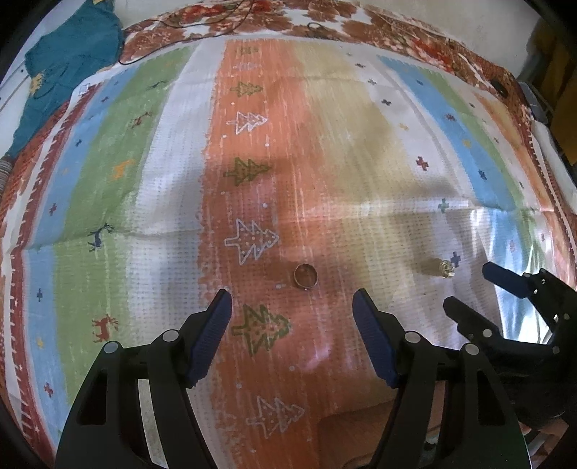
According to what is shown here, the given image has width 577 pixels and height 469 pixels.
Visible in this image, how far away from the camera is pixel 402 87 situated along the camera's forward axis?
279 mm

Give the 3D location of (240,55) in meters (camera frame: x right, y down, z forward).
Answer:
(-0.085, -0.297, 0.263)

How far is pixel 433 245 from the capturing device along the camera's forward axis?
0.179 meters

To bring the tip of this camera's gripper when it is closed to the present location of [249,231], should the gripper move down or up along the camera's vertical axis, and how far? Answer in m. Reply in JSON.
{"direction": "up", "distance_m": 0.040}

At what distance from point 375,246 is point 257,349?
12.2 cm

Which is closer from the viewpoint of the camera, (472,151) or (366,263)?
(366,263)

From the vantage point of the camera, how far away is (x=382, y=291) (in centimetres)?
16.3

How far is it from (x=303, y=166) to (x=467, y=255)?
19.3 cm

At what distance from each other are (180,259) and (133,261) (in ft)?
0.143

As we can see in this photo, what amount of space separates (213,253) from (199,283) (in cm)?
2.5

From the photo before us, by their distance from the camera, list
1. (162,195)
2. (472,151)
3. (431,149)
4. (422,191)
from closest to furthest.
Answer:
(162,195), (422,191), (431,149), (472,151)

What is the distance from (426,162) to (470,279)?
0.140 m

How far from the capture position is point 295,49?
28.9cm

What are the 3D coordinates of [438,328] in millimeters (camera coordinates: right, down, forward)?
(130, 81, 154)

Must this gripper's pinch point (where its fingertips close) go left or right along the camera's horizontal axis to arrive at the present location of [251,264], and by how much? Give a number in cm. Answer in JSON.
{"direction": "left", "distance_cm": 3.0}

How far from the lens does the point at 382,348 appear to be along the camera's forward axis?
7.6 centimetres

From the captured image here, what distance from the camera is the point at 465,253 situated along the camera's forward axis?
0.179 metres

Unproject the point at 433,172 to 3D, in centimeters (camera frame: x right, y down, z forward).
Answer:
(16.1, -7.5, 20.9)

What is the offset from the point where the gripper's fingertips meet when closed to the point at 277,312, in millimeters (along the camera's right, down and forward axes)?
(-11, 18, 21)

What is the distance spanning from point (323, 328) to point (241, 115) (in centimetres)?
22.4

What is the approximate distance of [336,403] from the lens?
13.1cm

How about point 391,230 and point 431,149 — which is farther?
point 431,149

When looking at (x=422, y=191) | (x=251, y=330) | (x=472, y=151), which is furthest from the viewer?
(x=472, y=151)

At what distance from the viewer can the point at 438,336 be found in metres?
0.152

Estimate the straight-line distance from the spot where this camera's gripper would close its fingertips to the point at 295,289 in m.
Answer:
0.029

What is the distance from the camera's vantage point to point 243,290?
153mm

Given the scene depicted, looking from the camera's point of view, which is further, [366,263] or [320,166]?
[320,166]
